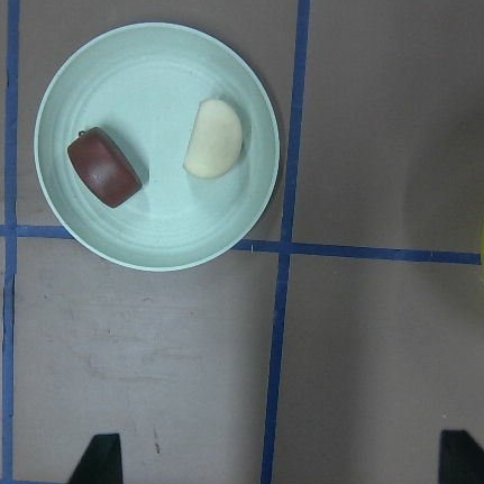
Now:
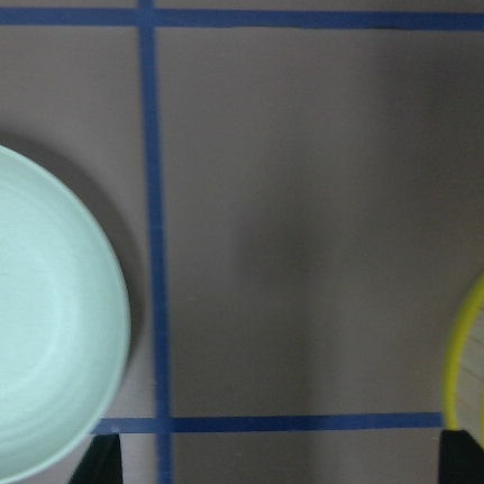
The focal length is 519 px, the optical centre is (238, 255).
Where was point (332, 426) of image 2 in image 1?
[403, 257]
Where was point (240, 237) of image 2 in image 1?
[352, 117]
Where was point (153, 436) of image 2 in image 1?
[277, 255]
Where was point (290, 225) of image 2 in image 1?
[387, 111]
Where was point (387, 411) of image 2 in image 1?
[443, 250]
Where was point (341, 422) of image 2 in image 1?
[410, 256]
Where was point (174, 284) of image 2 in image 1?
[304, 147]
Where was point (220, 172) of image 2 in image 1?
[343, 70]
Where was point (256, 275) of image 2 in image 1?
[361, 145]
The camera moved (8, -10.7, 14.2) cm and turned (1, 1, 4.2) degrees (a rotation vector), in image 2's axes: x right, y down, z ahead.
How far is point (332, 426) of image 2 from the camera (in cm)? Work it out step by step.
In image 1: (403, 257)
Lens distortion: small
With the camera's turn undone = (403, 257) rotated by (-1, -1, -4.2) degrees = (393, 254)
Disparity in y = 254 - 426 = -172 px
Pixels from centre = 254 - 255 = -1 px
Depth = (focal length * move down - pixels from centre * move ahead) / disparity = (519 * (-10.7) - (-1) * 14.2) / (-172) = (-5553.3 - (-14.2)) / (-172) = -5539.1 / (-172) = 32.2 cm
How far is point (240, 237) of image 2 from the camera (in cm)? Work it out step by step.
In image 1: (352, 117)
Lens distortion: small
With the camera's turn undone = (352, 117) rotated by (-1, -1, -4.2) degrees = (332, 120)
Disparity in y = 120 - 237 = -117 px
Pixels from centre = 120 - 255 = -135 px
Depth = (focal length * move down - pixels from centre * move ahead) / disparity = (519 * (-10.7) - (-135) * 14.2) / (-117) = (-5553.3 - (-1917)) / (-117) = -3636.3 / (-117) = 31.1 cm
